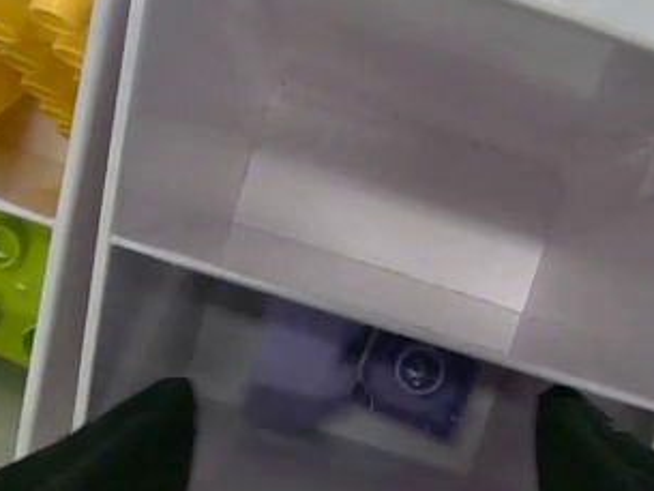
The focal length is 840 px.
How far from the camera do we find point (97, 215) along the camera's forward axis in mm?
132

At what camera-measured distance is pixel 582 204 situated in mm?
220

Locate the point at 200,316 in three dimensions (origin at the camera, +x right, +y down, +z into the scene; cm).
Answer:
(-3.4, 2.0, 23.3)

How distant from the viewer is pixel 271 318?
0.237 m

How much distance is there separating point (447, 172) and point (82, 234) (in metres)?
0.128

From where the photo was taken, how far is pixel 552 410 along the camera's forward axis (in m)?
0.130

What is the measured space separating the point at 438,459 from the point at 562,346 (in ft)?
0.284

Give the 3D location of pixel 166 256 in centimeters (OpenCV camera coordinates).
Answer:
(-2.4, 0.2, 12.9)

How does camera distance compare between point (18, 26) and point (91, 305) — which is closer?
point (91, 305)

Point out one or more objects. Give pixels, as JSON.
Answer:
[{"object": "white tray", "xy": [357, 99]}]

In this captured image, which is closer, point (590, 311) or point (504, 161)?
point (590, 311)

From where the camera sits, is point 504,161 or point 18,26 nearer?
point 18,26

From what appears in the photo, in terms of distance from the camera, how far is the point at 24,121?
8.98 inches

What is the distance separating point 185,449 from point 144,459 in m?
0.022

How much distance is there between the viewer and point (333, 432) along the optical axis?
9.36 inches

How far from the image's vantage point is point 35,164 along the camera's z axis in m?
0.204

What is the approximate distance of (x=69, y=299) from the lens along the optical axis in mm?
136

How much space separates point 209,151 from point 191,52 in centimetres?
4.3
